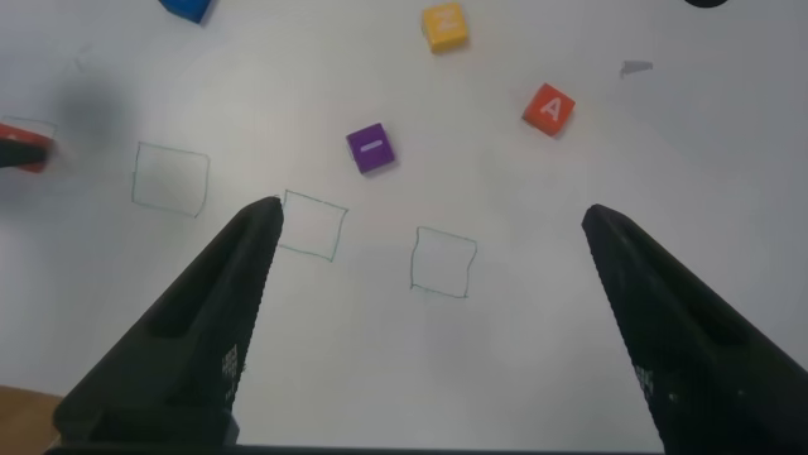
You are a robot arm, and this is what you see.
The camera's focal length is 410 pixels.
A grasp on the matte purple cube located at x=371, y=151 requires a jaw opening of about 1.1 inches.
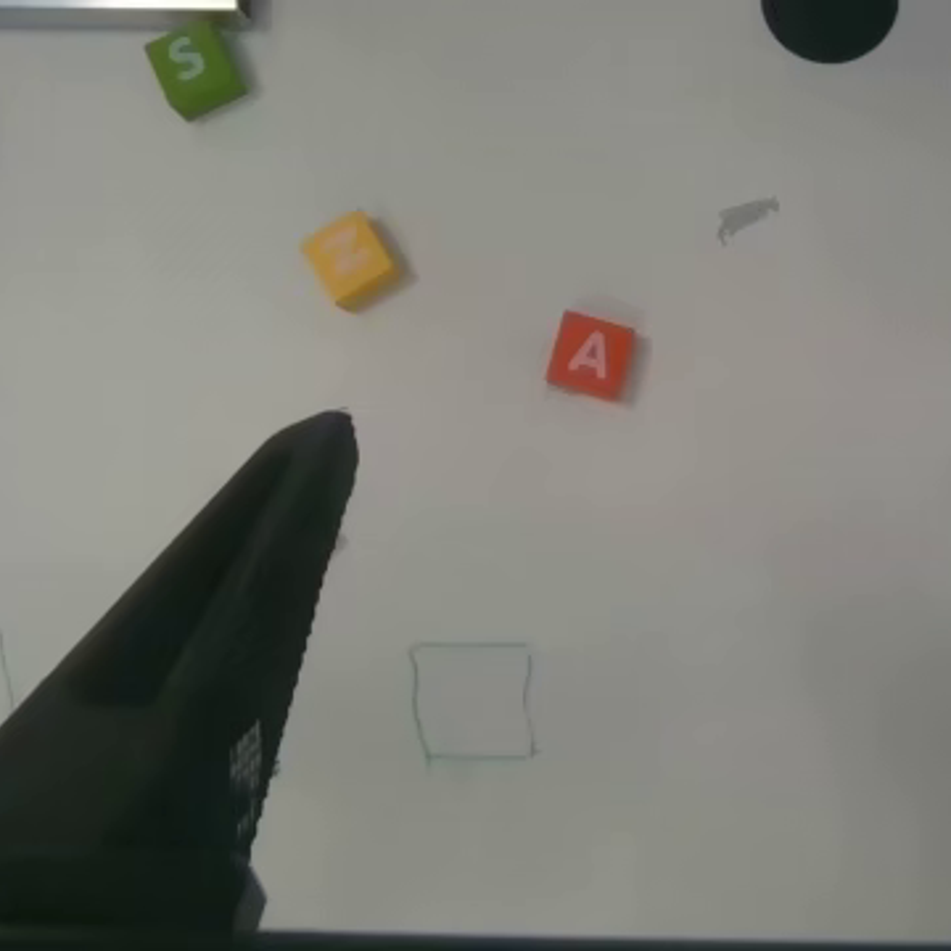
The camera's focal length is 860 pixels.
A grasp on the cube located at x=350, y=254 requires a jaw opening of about 1.2 inches.
